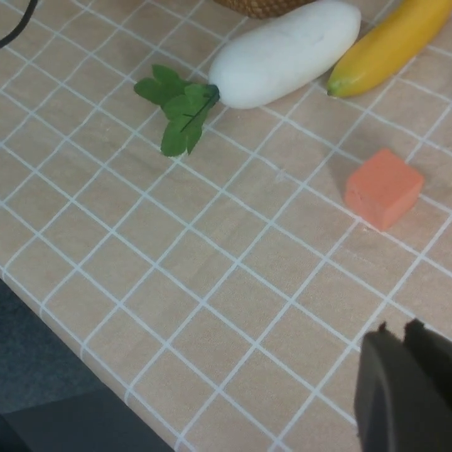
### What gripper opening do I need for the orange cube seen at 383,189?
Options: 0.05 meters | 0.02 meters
0.05 meters

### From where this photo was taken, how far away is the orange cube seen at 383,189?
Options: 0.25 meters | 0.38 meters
0.38 meters

